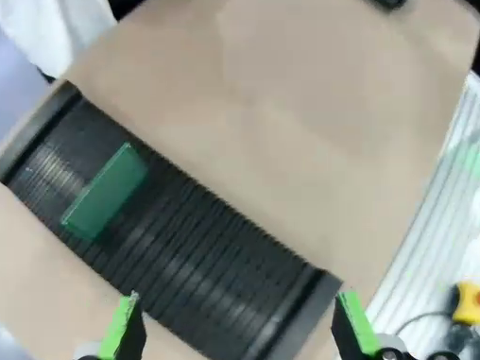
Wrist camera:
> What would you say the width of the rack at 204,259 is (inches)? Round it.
7 in
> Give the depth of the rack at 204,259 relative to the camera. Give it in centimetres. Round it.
43 cm
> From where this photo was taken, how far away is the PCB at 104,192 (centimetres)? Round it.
39 cm
